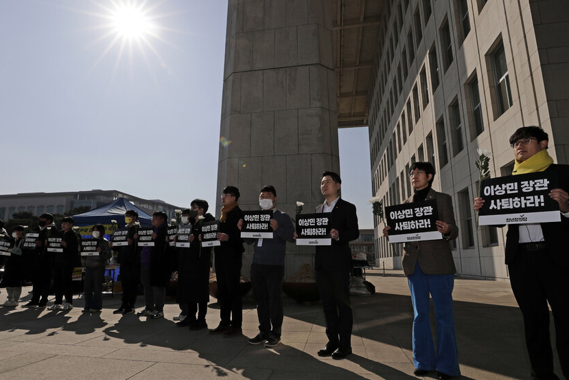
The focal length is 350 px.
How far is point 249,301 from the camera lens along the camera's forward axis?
9.85 metres

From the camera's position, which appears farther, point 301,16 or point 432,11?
point 432,11

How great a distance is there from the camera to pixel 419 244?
380 cm

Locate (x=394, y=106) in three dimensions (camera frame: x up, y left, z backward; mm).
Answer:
(7802, -10231, -33322)

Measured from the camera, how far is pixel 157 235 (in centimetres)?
730

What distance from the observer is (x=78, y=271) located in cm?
1148

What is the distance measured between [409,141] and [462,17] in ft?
35.7

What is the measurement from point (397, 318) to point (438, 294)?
361 cm

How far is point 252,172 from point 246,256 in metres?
2.78

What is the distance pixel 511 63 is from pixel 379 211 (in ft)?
25.4

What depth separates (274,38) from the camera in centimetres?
1275

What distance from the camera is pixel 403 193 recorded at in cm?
3203

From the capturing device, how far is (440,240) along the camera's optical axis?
372cm

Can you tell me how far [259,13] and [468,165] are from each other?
12.1m

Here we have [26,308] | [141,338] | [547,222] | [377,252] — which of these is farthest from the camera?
[377,252]

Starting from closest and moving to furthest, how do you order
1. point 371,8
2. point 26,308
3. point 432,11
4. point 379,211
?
point 26,308 → point 379,211 → point 432,11 → point 371,8

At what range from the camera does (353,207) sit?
465 cm

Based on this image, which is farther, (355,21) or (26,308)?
(355,21)

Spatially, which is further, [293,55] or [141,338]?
[293,55]

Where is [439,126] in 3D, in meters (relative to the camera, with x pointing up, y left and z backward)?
(3.84, -9.46, -21.86)

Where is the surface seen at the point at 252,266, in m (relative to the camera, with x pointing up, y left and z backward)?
(-1.17, 0.48, -5.21)

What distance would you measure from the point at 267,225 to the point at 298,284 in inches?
165

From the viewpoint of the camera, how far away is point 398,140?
1303 inches
